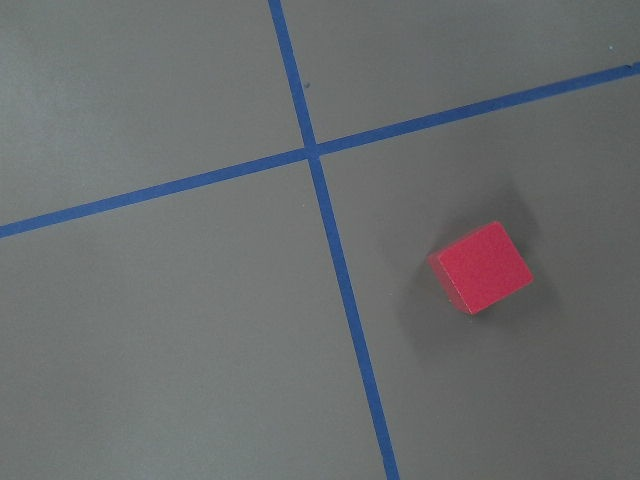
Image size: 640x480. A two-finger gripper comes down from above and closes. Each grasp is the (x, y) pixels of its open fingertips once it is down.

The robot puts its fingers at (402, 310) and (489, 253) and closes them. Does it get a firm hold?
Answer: No

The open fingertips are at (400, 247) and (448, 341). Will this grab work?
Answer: No

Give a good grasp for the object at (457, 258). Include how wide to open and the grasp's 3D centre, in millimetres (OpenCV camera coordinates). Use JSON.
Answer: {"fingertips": [[439, 225], [506, 309]], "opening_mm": 82, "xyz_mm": [118, 19, 359]}

